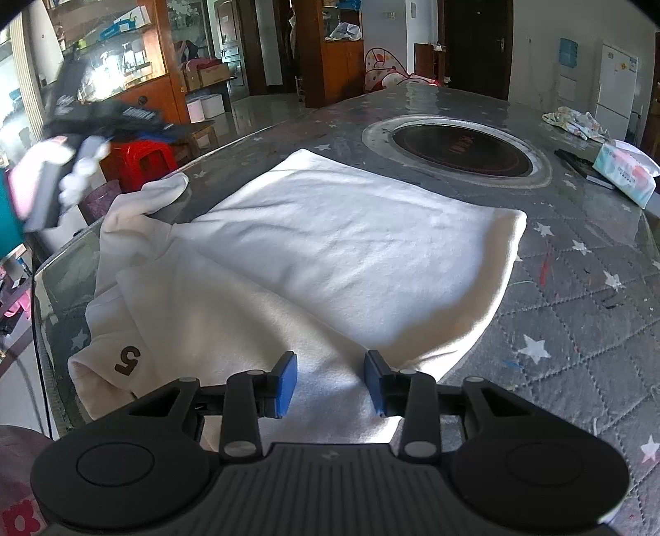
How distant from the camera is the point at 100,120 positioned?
203 mm

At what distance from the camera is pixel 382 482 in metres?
0.047

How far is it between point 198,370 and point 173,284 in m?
0.084

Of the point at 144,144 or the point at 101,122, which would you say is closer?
the point at 101,122

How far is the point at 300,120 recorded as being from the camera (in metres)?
0.549

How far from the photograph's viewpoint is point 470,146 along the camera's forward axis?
0.425 metres

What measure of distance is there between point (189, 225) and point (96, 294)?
11.6cm

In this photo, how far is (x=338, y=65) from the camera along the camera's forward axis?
286.4 cm

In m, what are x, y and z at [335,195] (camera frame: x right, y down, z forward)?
(0.005, -0.091, 0.302)

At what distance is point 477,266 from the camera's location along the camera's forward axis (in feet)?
0.720

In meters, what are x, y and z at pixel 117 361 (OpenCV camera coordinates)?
(-0.140, 0.051, 0.161)

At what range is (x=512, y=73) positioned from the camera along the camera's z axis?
2.802 meters

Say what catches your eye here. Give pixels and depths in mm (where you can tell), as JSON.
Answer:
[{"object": "red stool", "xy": [140, 161], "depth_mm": 1444}, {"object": "tissue pack", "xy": [624, 173]}, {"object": "cream sweatshirt", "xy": [330, 255], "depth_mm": 239}, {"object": "crumpled cloth", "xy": [575, 122]}, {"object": "grey star-patterned table", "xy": [577, 297], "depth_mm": 195}]

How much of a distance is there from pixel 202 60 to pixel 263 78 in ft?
3.676

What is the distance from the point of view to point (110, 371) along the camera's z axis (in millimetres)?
155

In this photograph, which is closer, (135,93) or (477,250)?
(477,250)

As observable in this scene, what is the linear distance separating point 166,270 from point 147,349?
7.5 centimetres

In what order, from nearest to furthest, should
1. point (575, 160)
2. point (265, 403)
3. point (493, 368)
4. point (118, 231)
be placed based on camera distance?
point (265, 403)
point (493, 368)
point (118, 231)
point (575, 160)
